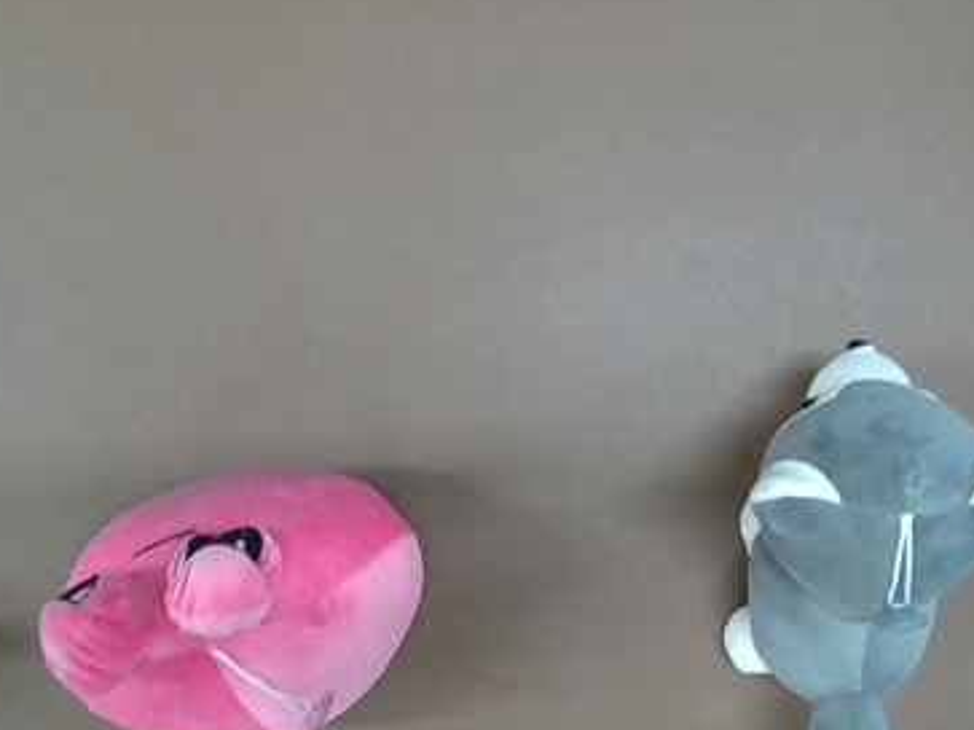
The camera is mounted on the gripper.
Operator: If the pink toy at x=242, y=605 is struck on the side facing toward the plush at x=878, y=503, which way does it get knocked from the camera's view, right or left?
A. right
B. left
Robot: B
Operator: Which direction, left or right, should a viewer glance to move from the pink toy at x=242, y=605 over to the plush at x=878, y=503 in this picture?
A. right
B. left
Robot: A
